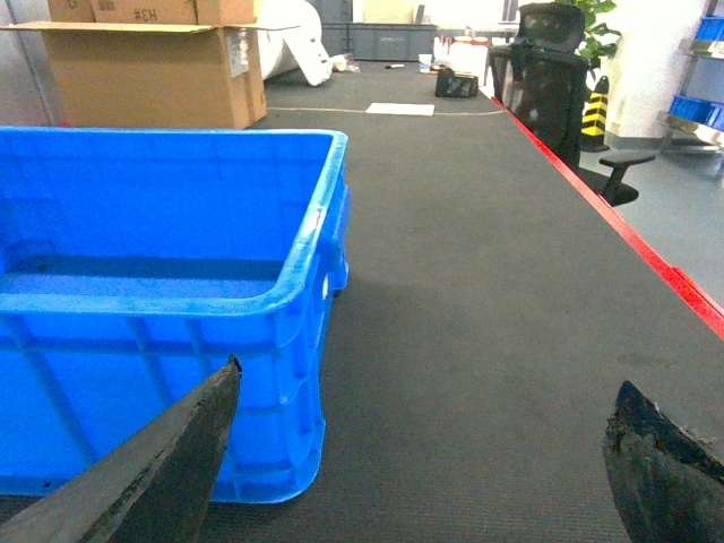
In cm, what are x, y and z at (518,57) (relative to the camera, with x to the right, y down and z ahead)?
(52.7, -79.5, 159.8)

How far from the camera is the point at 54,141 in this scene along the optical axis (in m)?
0.487

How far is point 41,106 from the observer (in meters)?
1.199

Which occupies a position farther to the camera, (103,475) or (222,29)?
(222,29)

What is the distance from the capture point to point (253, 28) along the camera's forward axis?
1120mm

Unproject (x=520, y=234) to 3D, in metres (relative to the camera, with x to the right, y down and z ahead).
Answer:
(0.225, -0.068, 0.674)

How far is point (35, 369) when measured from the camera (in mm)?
233

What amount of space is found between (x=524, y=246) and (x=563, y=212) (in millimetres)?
163

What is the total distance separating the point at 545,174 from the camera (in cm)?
92.0

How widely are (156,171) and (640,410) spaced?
1.721ft

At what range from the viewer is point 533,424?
36.6 centimetres

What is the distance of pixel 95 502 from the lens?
0.063 meters

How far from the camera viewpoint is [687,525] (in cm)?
7.4

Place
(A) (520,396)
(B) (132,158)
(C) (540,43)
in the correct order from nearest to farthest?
1. (A) (520,396)
2. (B) (132,158)
3. (C) (540,43)

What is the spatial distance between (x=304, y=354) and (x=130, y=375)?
0.094 meters

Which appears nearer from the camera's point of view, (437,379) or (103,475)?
(103,475)

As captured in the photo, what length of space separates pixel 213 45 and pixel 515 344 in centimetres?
97.6

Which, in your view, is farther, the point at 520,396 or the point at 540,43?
the point at 540,43

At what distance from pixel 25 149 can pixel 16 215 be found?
0.295 ft

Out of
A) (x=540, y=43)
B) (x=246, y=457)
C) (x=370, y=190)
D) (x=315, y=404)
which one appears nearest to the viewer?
(x=246, y=457)

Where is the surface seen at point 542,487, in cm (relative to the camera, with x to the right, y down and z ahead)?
(12.2, 14.7, 32.0)

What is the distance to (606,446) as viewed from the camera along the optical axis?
3.81 inches

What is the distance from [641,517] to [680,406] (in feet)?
1.221
